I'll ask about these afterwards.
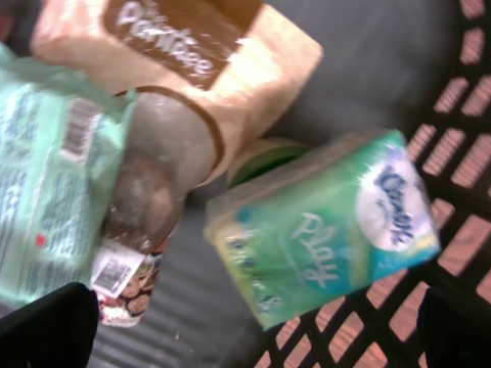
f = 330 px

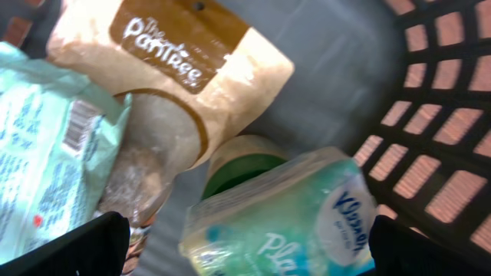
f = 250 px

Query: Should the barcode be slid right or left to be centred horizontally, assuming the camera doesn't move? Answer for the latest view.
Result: Right
